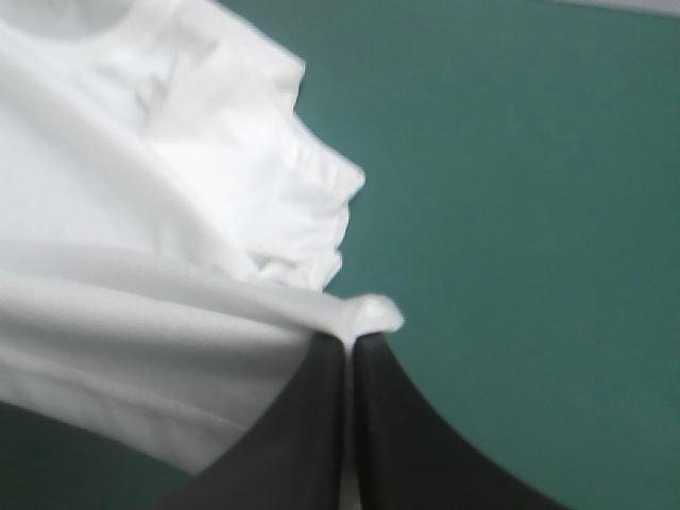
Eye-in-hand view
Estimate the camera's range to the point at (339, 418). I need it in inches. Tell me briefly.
Estimated at 3.8 inches.
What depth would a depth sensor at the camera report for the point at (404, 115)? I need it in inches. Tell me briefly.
Around 15.8 inches.
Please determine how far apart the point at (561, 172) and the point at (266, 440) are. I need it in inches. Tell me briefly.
approx 15.1 inches
